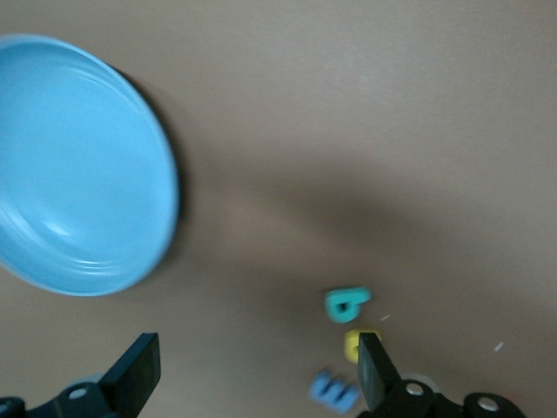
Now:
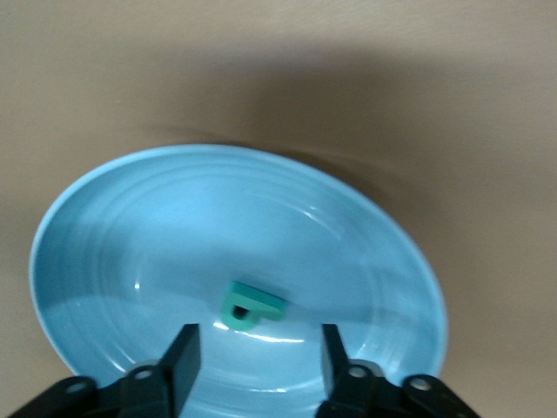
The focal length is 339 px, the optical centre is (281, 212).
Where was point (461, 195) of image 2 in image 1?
[206, 120]
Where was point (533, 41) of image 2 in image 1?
[236, 37]
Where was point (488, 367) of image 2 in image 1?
[228, 261]
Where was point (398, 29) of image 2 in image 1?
[174, 15]
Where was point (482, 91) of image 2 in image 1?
[215, 58]
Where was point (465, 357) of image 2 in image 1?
[213, 249]
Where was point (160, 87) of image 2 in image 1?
[53, 17]
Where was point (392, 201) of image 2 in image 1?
[169, 117]
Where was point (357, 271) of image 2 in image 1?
[143, 156]
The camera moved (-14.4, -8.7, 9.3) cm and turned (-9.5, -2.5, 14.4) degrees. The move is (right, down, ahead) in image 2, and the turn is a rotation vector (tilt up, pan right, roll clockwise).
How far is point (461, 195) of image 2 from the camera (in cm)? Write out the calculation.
Same point in image 1: (206, 120)
Lens distortion: small
With the camera's turn undone = (206, 120) rotated by (9.5, 2.5, -14.4) degrees = (189, 79)
Shift in x = 189 - 461 = -272 px
Pixels from centre = 189 - 281 = -92 px
Depth = (focal length * move right - pixels from centre * move ahead) / shift = (339 * (-14.4) - (-92) * 9.3) / (-272) = (-4881.6 - (-855.6)) / (-272) = -4026 / (-272) = 14.8 cm
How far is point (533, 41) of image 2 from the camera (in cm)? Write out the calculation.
Same point in image 1: (236, 37)
Lens distortion: small
With the camera's turn undone = (236, 37) rotated by (9.5, 2.5, -14.4) degrees = (193, -22)
Shift in x = 193 - 533 = -340 px
Pixels from centre = 193 - 281 = -88 px
Depth = (focal length * move right - pixels from centre * move ahead) / shift = (339 * (-14.4) - (-88) * 9.3) / (-340) = (-4881.6 - (-818.4)) / (-340) = -4063.2 / (-340) = 12.0 cm
